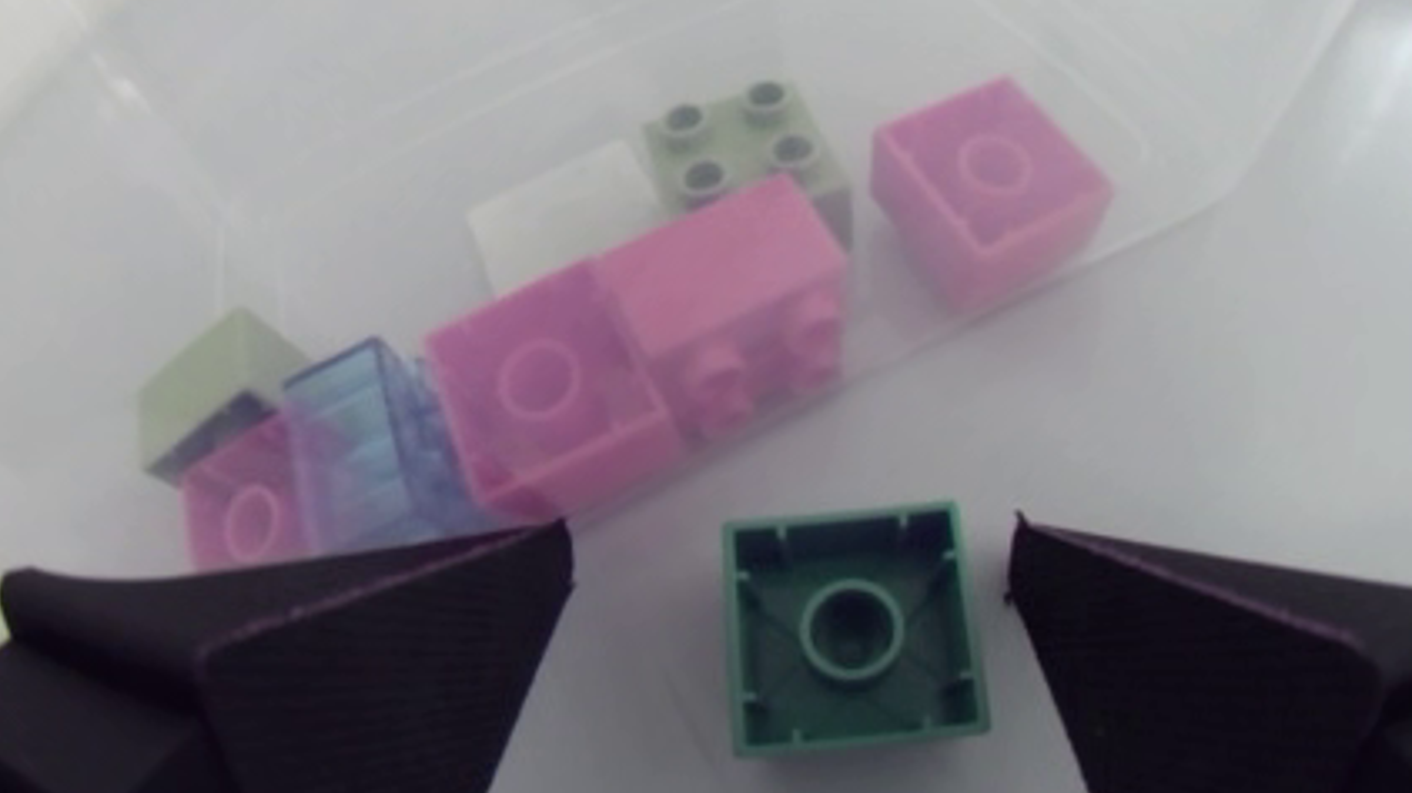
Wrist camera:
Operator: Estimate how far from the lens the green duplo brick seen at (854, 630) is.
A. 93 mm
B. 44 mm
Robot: A
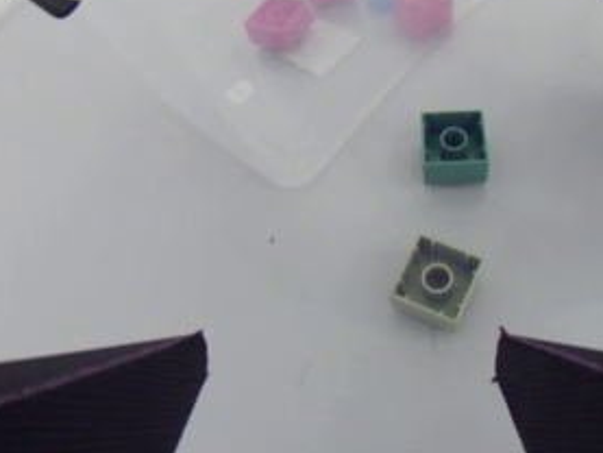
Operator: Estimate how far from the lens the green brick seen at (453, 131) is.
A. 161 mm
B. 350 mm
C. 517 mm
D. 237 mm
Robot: D
